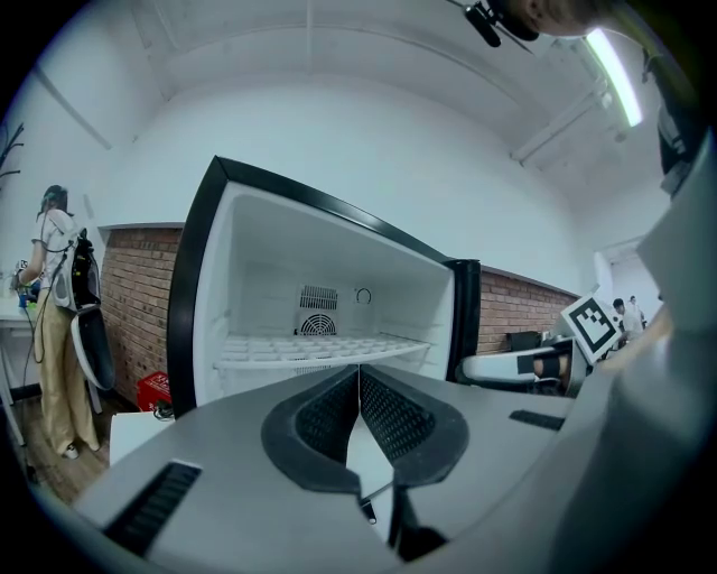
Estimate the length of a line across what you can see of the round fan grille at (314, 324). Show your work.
Actual size ~ 7.5 cm
Edge pixels: (301, 324), (335, 324)
Size in the image = 335 - 301 = 34 px
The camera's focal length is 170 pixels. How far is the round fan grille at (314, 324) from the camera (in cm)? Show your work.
Depth = focal length * actual size / size in the image = 170 * 7.5 / 34 = 37.5 cm
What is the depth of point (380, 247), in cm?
21.5
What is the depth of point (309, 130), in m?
0.76
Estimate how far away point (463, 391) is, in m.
0.07
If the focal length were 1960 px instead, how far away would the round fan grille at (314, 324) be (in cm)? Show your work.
Depth = focal length * actual size / size in the image = 1960 * 7.5 / 34 = 432.4 cm
